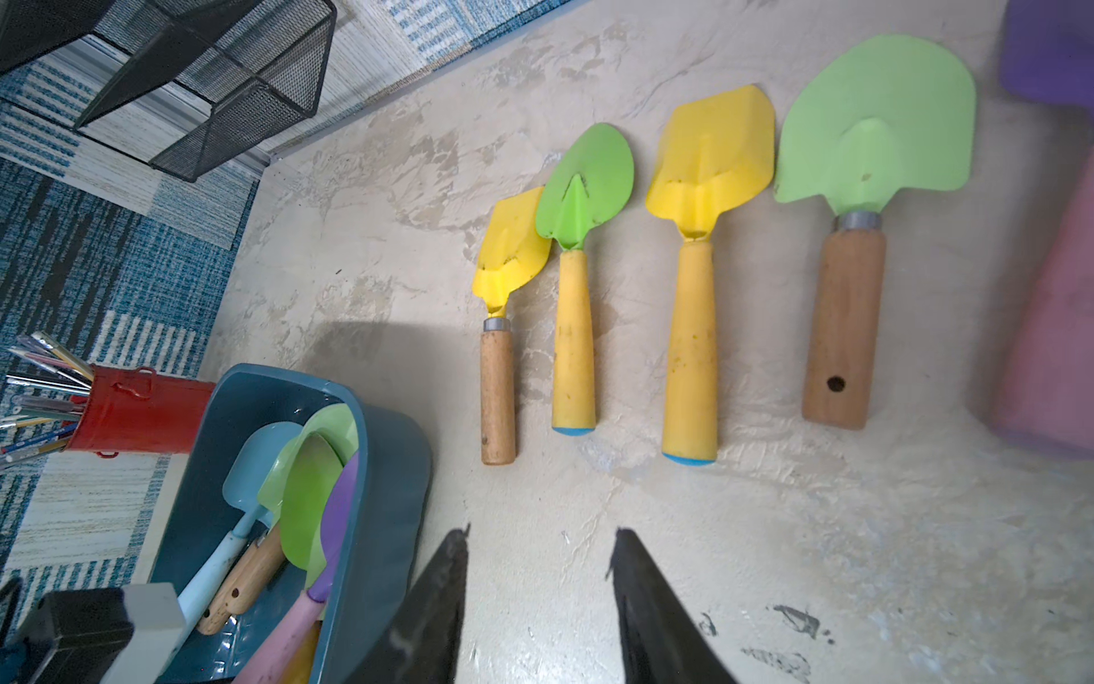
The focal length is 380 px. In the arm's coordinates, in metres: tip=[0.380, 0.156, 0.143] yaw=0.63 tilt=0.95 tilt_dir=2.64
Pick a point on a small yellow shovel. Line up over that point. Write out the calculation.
Small yellow shovel: pixel (511, 249)
Going straight down, the gripper lands at: (670, 528)
Gap right in the picture ≈ -0.081 m
Gap up in the picture ≈ 0.162 m
Picture right, in the arm's axes = (cos(yaw), sin(yaw)) = (cos(0.63), sin(0.63)) = (0.808, 0.589)
Picture up, in the arm's axes = (-sin(yaw), cos(yaw)) = (-0.589, 0.808)
Move = gap right * picture right + gap up * picture up = -0.081 * (0.808, 0.589) + 0.162 * (-0.589, 0.808) = (-0.161, 0.083) m
New position = tip + move = (0.380, 0.156) + (-0.161, 0.083) = (0.219, 0.239) m
Distance to move = sqrt((-0.161)^2 + 0.083^2) = 0.181 m
Lined up before moving (within 0.02 m)? 0.181 >= 0.02, so no
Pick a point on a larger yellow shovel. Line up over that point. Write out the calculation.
Larger yellow shovel: pixel (710, 155)
Going straight down, the gripper lands at: (670, 528)
Gap right in the picture ≈ 0.050 m
Gap up in the picture ≈ 0.174 m
Picture right, in the arm's axes = (cos(yaw), sin(yaw)) = (cos(0.63), sin(0.63)) = (0.808, 0.589)
Picture up, in the arm's axes = (-sin(yaw), cos(yaw)) = (-0.589, 0.808)
Move = gap right * picture right + gap up * picture up = 0.050 * (0.808, 0.589) + 0.174 * (-0.589, 0.808) = (-0.062, 0.170) m
New position = tip + move = (0.380, 0.156) + (-0.062, 0.170) = (0.318, 0.326) m
Distance to move = sqrt((-0.062)^2 + 0.170^2) = 0.181 m
Lined up before moving (within 0.02 m)? 0.181 >= 0.02, so no
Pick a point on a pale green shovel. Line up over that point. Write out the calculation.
Pale green shovel: pixel (876, 118)
Going straight down, the gripper lands at: (670, 528)
Gap right in the picture ≈ 0.120 m
Gap up in the picture ≈ 0.169 m
Picture right, in the arm's axes = (cos(yaw), sin(yaw)) = (cos(0.63), sin(0.63)) = (0.808, 0.589)
Picture up, in the arm's axes = (-sin(yaw), cos(yaw)) = (-0.589, 0.808)
Move = gap right * picture right + gap up * picture up = 0.120 * (0.808, 0.589) + 0.169 * (-0.589, 0.808) = (-0.003, 0.207) m
New position = tip + move = (0.380, 0.156) + (-0.003, 0.207) = (0.377, 0.363) m
Distance to move = sqrt((-0.003)^2 + 0.207^2) = 0.207 m
Lined up before moving (within 0.02 m)? 0.207 >= 0.02, so no
